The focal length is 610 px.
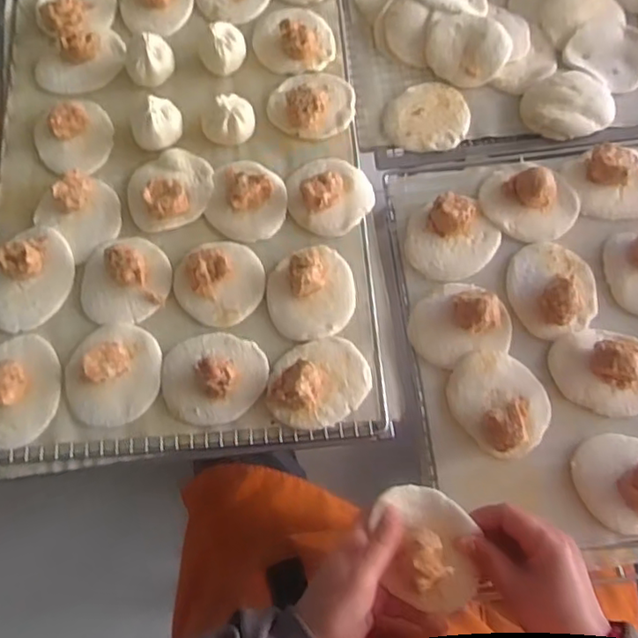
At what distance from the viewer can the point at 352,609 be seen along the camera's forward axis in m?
0.426

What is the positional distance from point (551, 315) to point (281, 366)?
263 mm

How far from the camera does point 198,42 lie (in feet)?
2.298

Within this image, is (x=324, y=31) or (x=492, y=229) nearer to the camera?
(x=492, y=229)

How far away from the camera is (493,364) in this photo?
58.5cm

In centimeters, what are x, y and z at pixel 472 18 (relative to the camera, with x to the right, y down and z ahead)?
(17.5, -34.1, 69.3)

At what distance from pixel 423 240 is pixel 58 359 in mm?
383

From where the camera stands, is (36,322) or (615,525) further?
(36,322)

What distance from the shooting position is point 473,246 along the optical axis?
2.054 ft

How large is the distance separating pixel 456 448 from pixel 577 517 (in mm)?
119

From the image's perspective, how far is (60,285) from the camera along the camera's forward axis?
2.058 feet

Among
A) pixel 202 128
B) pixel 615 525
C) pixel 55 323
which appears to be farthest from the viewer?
pixel 202 128

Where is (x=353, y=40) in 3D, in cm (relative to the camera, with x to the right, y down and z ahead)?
(4.1, -32.7, 71.5)

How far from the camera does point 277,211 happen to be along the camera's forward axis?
638mm

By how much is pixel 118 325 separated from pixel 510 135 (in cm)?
47.7

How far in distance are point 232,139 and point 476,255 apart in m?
0.290

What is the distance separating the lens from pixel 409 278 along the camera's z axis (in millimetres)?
631

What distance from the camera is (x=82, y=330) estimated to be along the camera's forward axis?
0.608 m

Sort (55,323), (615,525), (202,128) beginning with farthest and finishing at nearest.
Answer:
(202,128)
(55,323)
(615,525)

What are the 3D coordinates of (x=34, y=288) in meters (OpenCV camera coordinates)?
(-0.289, -0.031, 0.621)

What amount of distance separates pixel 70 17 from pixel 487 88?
0.493 metres

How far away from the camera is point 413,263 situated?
62.5cm
